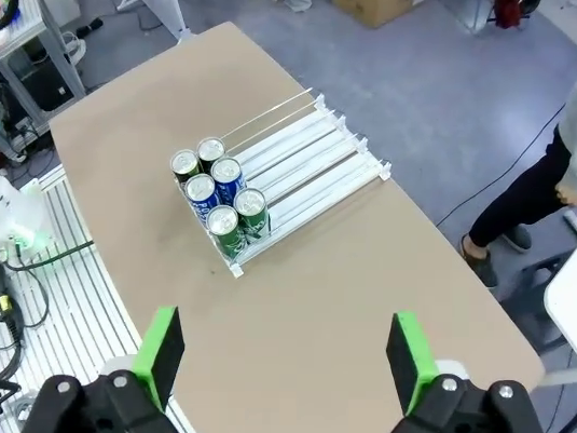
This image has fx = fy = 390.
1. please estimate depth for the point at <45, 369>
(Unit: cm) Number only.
76.1
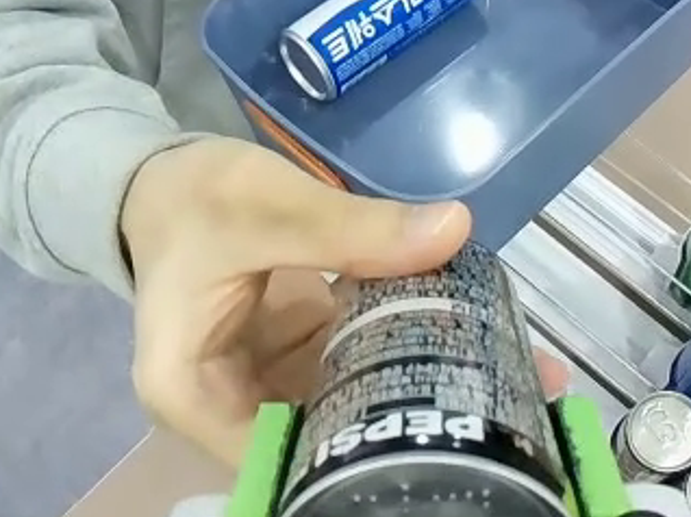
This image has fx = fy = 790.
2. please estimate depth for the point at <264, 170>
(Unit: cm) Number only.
22.8
